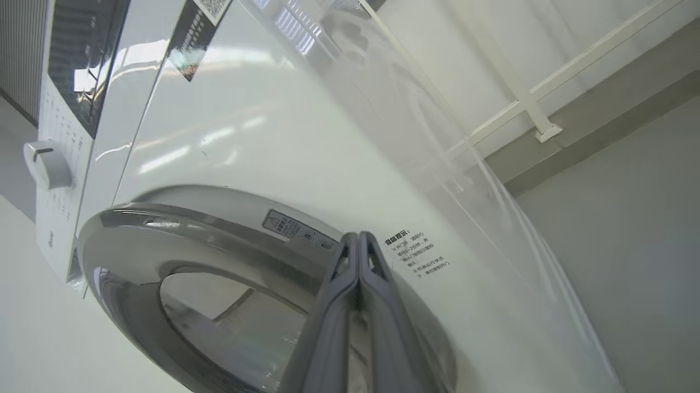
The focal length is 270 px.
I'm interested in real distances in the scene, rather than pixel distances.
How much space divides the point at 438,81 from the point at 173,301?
92.6 centimetres

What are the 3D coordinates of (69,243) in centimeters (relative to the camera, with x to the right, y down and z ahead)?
(-37.8, 6.7, 34.8)

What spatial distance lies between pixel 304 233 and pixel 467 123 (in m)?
0.905

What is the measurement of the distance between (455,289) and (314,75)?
7.46 inches

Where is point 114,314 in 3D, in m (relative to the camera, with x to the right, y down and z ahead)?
(-0.299, 0.154, 0.331)

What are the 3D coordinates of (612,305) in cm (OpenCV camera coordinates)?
(48.8, 20.4, 46.2)

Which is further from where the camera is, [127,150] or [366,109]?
[127,150]

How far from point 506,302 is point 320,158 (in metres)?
0.184

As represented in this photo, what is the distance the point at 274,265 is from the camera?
17.2cm

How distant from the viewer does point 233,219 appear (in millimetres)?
199

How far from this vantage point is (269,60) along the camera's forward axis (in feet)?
0.531

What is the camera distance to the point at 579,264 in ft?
1.843

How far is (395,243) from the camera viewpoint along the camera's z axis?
0.676ft

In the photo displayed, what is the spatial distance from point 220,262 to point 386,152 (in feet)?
0.448

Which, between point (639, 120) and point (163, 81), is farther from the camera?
point (639, 120)

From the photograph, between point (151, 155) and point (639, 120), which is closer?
point (151, 155)

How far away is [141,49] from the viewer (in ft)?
0.602

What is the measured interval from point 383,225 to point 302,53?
0.128m

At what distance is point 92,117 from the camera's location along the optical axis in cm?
22.9

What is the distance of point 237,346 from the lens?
16.63 inches

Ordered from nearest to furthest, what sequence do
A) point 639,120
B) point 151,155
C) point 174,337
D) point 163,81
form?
point 163,81 → point 151,155 → point 174,337 → point 639,120

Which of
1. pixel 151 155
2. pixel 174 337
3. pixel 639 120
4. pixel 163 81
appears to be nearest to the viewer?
pixel 163 81

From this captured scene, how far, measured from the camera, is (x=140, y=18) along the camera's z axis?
17.3 cm
